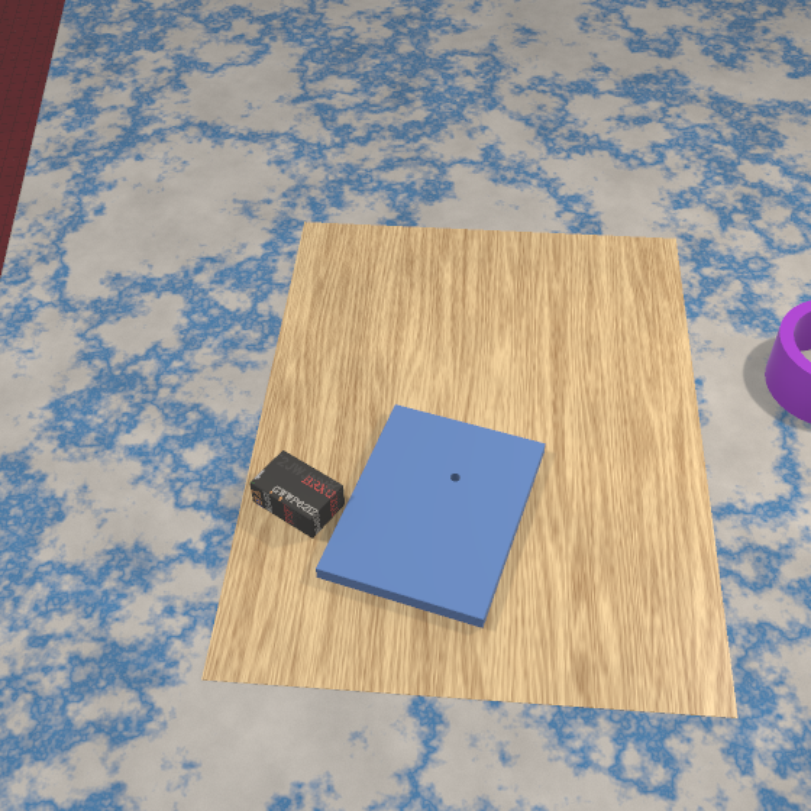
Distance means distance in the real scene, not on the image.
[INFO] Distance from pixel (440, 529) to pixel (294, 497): 11 cm
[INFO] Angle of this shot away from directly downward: 41°
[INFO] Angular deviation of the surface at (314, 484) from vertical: 90°
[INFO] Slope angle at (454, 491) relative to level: 0°
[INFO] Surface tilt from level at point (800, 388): 90°
